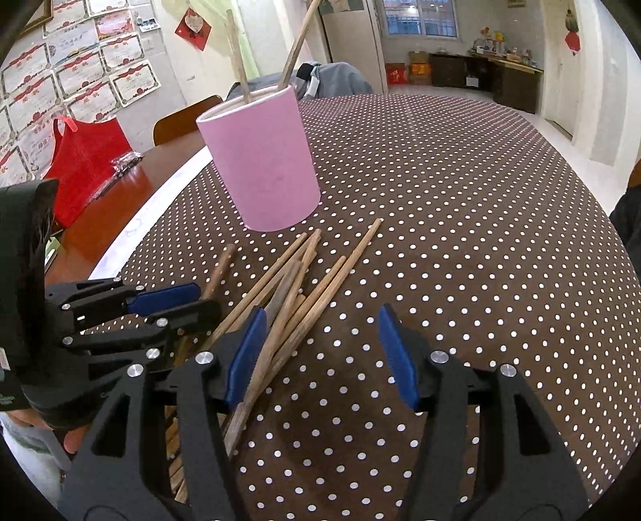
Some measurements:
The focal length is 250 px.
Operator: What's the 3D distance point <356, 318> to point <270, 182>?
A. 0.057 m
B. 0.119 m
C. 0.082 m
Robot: B
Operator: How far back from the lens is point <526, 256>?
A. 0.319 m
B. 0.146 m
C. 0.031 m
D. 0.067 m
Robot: B
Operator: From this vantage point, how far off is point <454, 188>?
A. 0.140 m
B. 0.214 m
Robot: B
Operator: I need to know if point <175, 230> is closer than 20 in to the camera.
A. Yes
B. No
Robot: A
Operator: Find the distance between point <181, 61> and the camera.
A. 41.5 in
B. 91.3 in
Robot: A
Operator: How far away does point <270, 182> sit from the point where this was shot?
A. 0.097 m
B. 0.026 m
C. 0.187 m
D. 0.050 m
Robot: C
